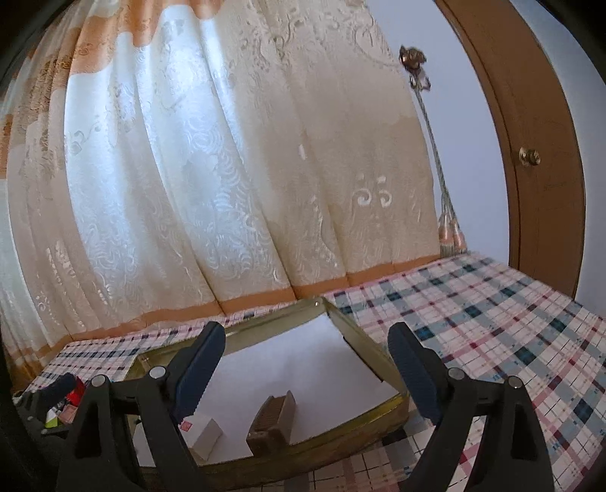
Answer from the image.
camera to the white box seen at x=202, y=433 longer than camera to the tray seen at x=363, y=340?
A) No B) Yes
A) No
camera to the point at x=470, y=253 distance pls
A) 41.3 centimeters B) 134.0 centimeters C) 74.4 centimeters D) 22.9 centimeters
A) 41.3 centimeters
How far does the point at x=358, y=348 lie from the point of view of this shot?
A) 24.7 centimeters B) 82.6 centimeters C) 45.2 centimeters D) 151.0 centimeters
A) 24.7 centimeters
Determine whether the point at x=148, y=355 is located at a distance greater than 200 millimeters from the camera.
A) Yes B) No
A) Yes
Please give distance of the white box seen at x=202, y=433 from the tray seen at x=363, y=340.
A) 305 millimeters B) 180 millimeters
B) 180 millimeters
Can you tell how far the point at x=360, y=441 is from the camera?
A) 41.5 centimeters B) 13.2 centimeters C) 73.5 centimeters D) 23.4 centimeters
B) 13.2 centimeters
